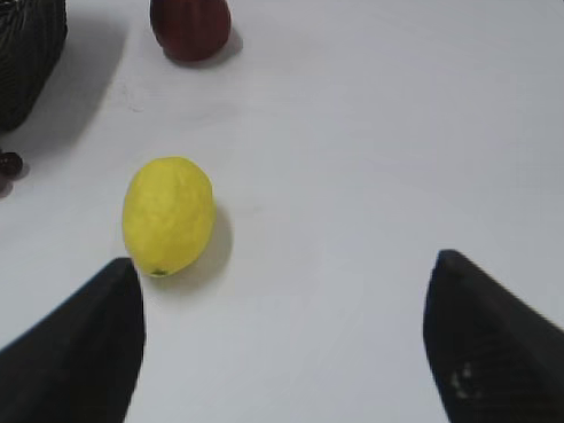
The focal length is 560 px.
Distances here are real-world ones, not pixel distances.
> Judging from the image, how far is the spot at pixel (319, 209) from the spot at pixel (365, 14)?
24.9 cm
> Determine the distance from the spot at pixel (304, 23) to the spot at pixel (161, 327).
33.6 cm
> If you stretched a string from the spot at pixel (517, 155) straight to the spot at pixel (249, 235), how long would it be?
22.5 cm
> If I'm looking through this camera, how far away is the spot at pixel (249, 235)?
40.6 cm
